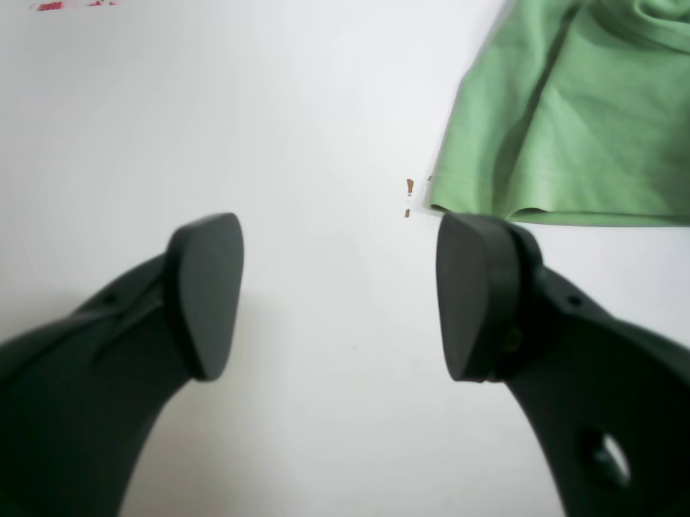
Which is closer to the camera if you compare the spot at pixel (239, 389) and the spot at pixel (108, 373)? Use a full sentence.
=> Looking at the spot at pixel (239, 389) and the spot at pixel (108, 373), the camera sits closer to the spot at pixel (108, 373).
Tell me how far into the scene the spot at pixel (54, 236) sits, measured from the camera. Use a full sentence.
=> The depth at the spot at pixel (54, 236) is 244 millimeters.
Which one is less deep in the scene, the spot at pixel (97, 195) or the spot at pixel (476, 337)? Use a full sentence.
=> Depth-wise, of the spot at pixel (97, 195) and the spot at pixel (476, 337), the nearer is the spot at pixel (476, 337).
Find the distance between the spot at pixel (108, 373) and the spot at pixel (239, 389). Use a full sentence.
=> The estimated distance from the spot at pixel (239, 389) to the spot at pixel (108, 373) is 134 millimeters.
What's the distance between the spot at pixel (97, 195) and the spot at pixel (645, 149)? Use a full sentence.
=> A string stretched from the spot at pixel (97, 195) to the spot at pixel (645, 149) would measure 316 millimeters.
